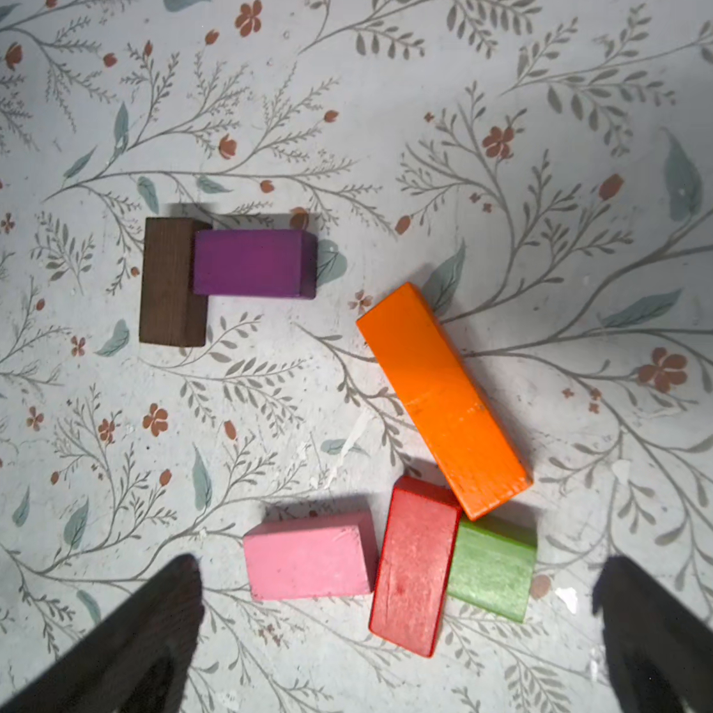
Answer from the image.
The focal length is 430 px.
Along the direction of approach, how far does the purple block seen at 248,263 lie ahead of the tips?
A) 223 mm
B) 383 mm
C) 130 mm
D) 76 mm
C
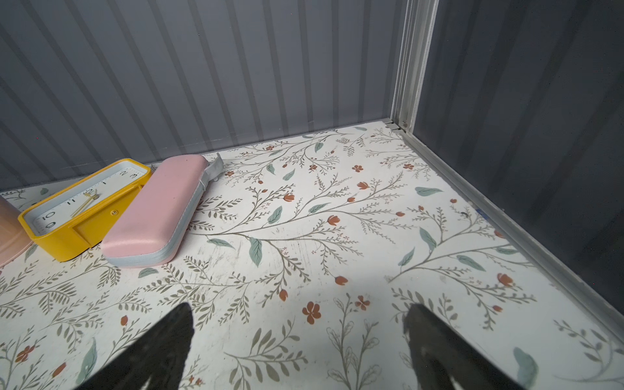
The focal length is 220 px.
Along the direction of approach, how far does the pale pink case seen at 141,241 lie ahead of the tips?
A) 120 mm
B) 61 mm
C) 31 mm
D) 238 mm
A
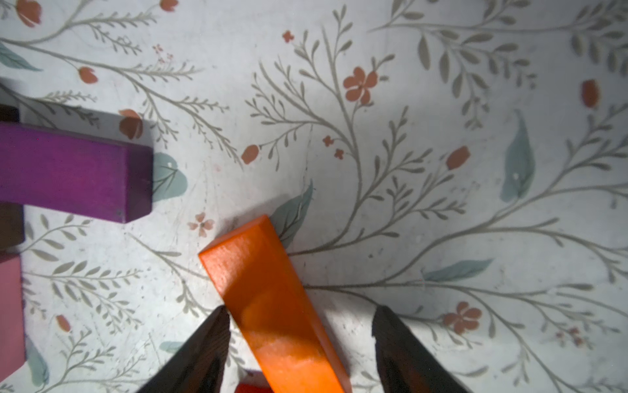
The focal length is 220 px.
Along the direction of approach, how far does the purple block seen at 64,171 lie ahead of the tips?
15 mm.
